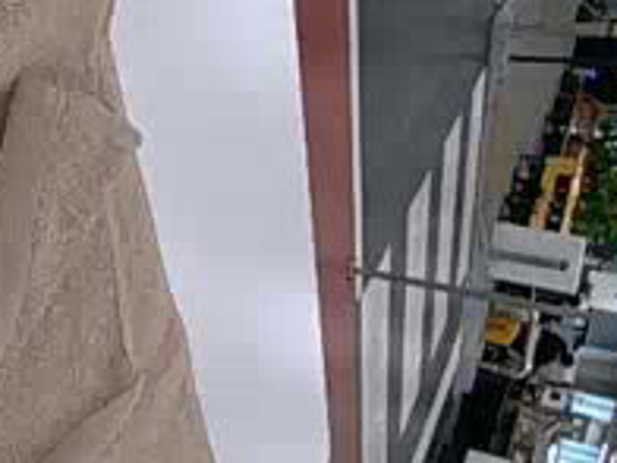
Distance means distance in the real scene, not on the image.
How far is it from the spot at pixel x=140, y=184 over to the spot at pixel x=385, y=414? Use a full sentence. The Euclidean distance from the spot at pixel x=140, y=184 to the spot at pixel x=385, y=414 measures 16.5 ft.
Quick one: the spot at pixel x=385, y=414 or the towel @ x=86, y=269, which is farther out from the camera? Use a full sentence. Of the towel @ x=86, y=269 and the spot at pixel x=385, y=414, the more distant from the viewpoint is the spot at pixel x=385, y=414.
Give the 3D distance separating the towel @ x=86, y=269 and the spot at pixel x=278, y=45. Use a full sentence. In the real scene, the towel @ x=86, y=269 and the spot at pixel x=278, y=45 are separated by 0.8 ft, point to point.
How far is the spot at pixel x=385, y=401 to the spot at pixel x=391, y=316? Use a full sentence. Measured point to point, the spot at pixel x=385, y=401 and the spot at pixel x=391, y=316 are 2.3 ft apart.
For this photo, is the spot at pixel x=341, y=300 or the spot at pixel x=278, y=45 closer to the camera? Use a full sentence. Looking at the spot at pixel x=341, y=300 and the spot at pixel x=278, y=45, the camera sits closer to the spot at pixel x=278, y=45.
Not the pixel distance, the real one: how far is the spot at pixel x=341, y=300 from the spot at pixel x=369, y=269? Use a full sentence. The direct distance between the spot at pixel x=341, y=300 and the spot at pixel x=369, y=269 works out to 1.5 ft.
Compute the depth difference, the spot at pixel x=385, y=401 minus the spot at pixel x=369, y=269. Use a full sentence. The depth gap between the spot at pixel x=369, y=269 and the farther spot at pixel x=385, y=401 is 3.1 ft.
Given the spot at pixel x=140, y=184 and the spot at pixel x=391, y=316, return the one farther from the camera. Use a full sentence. For the spot at pixel x=140, y=184 versus the spot at pixel x=391, y=316, the deeper object is the spot at pixel x=391, y=316.
